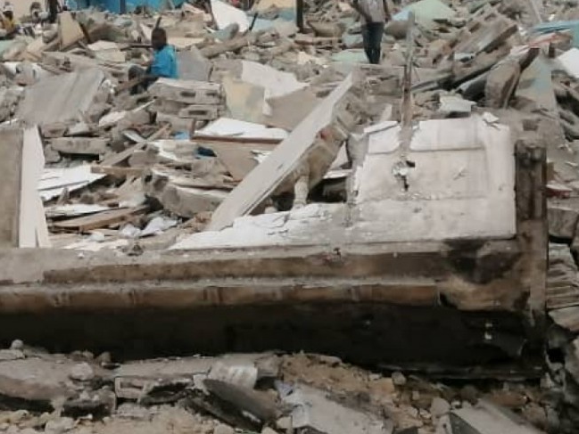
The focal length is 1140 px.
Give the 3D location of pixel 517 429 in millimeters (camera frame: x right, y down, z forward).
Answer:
(967, 898, 4885)

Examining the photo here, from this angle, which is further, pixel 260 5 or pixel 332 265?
pixel 260 5

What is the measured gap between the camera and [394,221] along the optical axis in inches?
207

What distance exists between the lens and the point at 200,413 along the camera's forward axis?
493cm

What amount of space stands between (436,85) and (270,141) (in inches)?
88.8

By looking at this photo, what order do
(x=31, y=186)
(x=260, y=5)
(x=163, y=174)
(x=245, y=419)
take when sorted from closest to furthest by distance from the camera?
(x=245, y=419) < (x=31, y=186) < (x=163, y=174) < (x=260, y=5)

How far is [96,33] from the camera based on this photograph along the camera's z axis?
1953 cm

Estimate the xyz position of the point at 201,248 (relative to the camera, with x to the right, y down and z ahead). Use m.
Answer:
(-0.42, 0.15, 5.43)

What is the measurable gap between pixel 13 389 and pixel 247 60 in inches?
443

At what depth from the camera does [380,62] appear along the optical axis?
14880mm

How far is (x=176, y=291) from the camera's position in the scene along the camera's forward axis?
5168 millimetres

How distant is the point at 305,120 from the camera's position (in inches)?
315

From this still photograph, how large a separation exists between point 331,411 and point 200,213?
117 inches

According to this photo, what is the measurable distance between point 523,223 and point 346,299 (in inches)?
33.0

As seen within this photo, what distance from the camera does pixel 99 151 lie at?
10.4 metres

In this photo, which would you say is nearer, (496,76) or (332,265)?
(332,265)

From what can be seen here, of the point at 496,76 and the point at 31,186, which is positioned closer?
the point at 31,186

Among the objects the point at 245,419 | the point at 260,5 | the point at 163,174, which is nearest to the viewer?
the point at 245,419

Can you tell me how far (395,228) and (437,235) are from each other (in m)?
0.23

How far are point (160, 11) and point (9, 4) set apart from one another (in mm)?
4148

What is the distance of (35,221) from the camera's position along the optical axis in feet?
21.5

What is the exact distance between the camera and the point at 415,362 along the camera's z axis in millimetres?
5179

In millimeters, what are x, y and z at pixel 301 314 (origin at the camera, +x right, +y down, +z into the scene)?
(51, 435, 5132)
